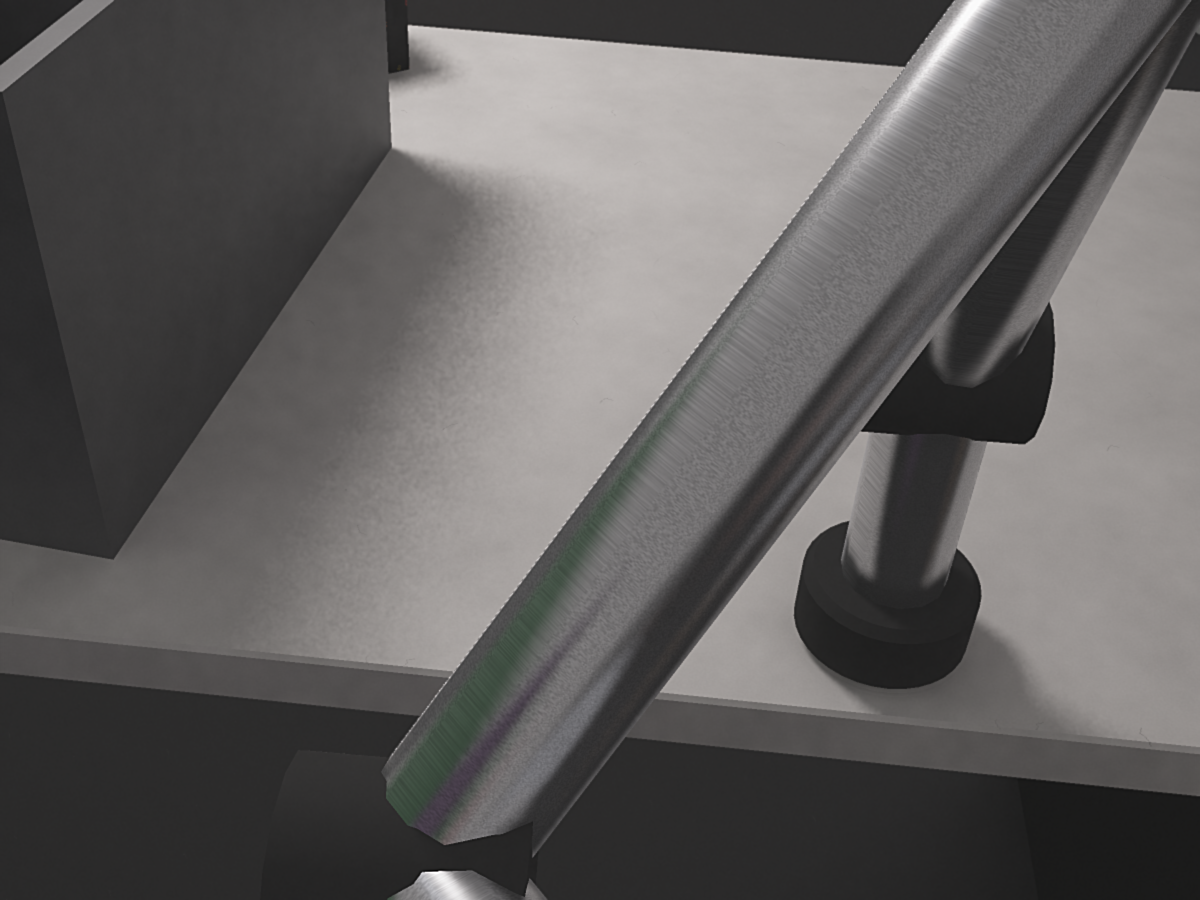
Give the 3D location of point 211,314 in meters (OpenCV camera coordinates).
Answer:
(-0.187, -0.065, 0.676)

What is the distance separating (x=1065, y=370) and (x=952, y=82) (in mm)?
486

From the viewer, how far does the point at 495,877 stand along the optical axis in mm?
325

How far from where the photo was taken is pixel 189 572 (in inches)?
24.03

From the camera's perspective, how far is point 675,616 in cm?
32.4

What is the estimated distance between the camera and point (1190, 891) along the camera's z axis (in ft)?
3.363

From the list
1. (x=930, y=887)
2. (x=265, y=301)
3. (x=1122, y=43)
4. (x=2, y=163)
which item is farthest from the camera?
(x=930, y=887)

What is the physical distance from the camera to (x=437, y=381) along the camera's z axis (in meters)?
0.725

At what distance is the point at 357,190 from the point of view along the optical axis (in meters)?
0.864

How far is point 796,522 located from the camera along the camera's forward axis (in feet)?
2.149

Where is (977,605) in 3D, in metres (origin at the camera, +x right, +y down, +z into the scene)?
(0.155, 0.064, 0.574)

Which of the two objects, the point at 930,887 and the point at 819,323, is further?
the point at 930,887

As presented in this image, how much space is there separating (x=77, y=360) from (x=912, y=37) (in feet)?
9.048

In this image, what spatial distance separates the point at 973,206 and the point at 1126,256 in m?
0.601

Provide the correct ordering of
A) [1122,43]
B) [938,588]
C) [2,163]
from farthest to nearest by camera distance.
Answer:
[938,588] > [2,163] > [1122,43]

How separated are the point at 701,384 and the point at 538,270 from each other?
0.502 metres

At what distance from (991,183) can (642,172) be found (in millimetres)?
615

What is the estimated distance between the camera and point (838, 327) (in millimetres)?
312

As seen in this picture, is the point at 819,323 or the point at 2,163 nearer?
the point at 819,323

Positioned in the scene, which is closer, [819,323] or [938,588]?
[819,323]

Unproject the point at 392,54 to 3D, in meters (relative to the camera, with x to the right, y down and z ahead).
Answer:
(-0.147, -0.281, 0.995)

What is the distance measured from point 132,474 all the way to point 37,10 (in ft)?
1.409

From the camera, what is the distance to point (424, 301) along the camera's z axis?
78.2cm
